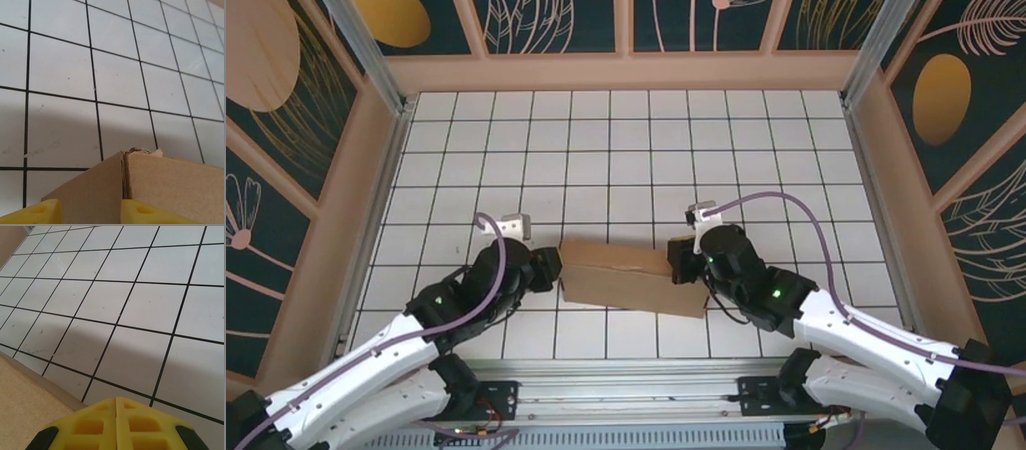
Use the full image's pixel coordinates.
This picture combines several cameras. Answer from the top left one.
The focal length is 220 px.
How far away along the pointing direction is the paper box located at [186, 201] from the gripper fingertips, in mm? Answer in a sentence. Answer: Looking down the gripper's axis, the fingertips are behind the paper box located at [186, 201] by 22 millimeters.
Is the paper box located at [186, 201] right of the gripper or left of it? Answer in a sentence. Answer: To bring the tool in line with the paper box located at [186, 201], nudge it right.
